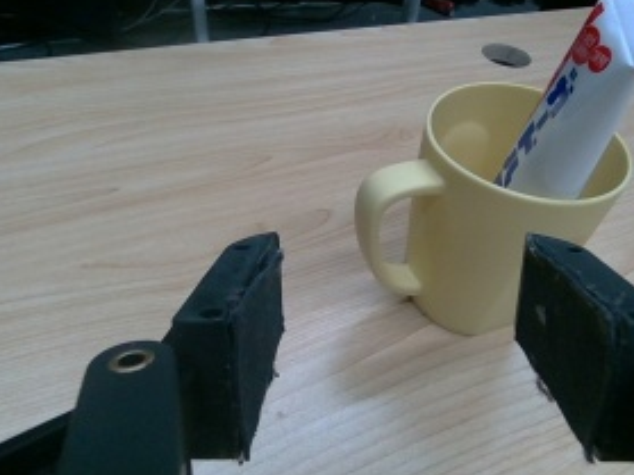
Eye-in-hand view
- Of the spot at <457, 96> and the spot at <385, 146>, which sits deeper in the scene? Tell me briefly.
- Farther: the spot at <385, 146>
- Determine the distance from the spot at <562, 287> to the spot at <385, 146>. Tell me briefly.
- I get 0.288 meters.
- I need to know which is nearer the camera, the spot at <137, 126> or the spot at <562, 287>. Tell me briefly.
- The spot at <562, 287> is closest.
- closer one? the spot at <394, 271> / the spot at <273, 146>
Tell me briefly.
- The spot at <394, 271> is closer to the camera.
